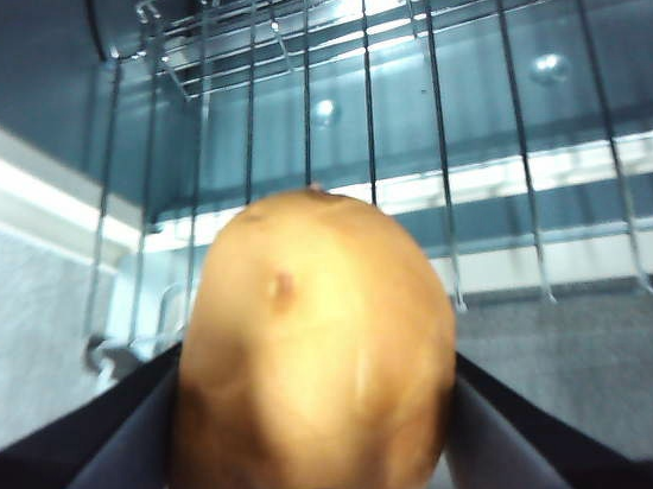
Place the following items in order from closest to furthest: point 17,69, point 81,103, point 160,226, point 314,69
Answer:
point 17,69, point 81,103, point 160,226, point 314,69

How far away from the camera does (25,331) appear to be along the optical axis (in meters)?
0.314

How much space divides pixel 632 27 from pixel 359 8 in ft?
0.383

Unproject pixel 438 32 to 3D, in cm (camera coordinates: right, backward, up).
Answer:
(5.1, -24.8, 9.7)

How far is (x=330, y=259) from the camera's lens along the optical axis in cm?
9.6

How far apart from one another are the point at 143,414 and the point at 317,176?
0.160 meters

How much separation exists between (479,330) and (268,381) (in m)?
0.155

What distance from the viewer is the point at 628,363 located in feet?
0.667

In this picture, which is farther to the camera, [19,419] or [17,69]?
[19,419]

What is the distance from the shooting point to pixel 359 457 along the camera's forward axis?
0.089 meters

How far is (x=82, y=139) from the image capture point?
202 millimetres

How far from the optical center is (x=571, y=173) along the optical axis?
0.663ft

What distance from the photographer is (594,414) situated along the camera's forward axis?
0.660 feet

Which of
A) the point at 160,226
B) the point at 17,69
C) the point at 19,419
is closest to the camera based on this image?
the point at 17,69

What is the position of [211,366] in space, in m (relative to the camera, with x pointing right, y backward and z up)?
(-0.021, -0.097, -0.022)

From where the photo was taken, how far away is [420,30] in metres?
0.249

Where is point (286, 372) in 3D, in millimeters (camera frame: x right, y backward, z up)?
(-7, -90, -22)

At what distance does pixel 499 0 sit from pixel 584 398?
0.553 ft

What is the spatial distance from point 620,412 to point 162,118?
0.742ft

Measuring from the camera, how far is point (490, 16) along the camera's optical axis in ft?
0.787

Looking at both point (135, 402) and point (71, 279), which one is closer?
point (135, 402)

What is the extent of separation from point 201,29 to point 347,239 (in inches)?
8.48

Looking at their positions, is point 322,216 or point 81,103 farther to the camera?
point 81,103
